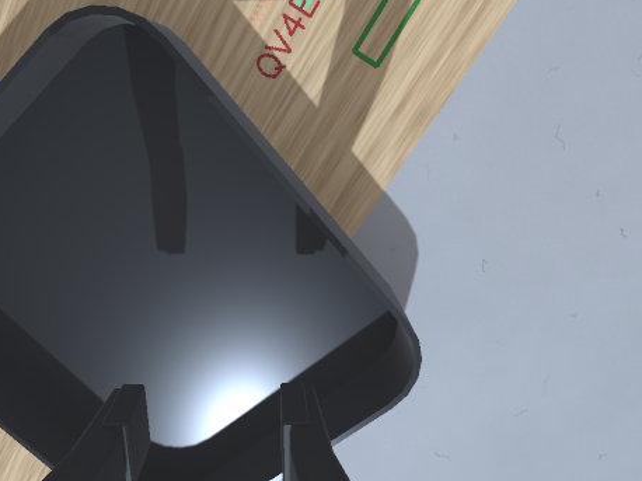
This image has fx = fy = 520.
Checking: how far is the tray @ [133, 272] from my camera right now in millimeters? Format: JSON
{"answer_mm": 168}
Checking: how far is pixel [274, 139] from my camera right now in millimeters? Format: JSON
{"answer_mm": 162}
Checking: how far is pixel [187, 272] from my camera right now in millimeters? Format: JSON
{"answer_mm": 170}
Checking: how far is pixel [433, 191] from my camera right now in millimeters? Format: JSON
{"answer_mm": 172}
Checking: how far is pixel [488, 275] from my camera right now in millimeters? Format: JSON
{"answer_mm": 182}
Checking: how far is pixel [41, 373] from my camera right now in millimeters? Format: JSON
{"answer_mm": 177}
Looking at this photo, what's the depth of pixel [508, 82] in millimeters? Format: JSON
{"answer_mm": 164}
the depth at pixel [388, 260] in millimeters? Format: JSON
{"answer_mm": 177}
